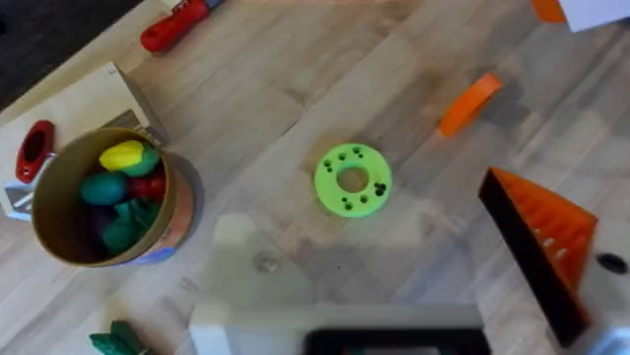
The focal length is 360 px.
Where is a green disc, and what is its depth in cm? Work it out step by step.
Location: (348, 156)
Edge pixels: (314, 180), (391, 180)
Apparent span = 391 - 314 = 77 px
Real span ≈ 9.2 cm
Depth = focal length · real span / apparent span = 360 · 9.2 / 77 = 43.0 cm
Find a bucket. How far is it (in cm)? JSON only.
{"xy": [62, 221], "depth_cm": 37.5}
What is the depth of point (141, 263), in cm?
40.9
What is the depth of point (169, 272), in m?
0.416
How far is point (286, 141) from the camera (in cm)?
47.3
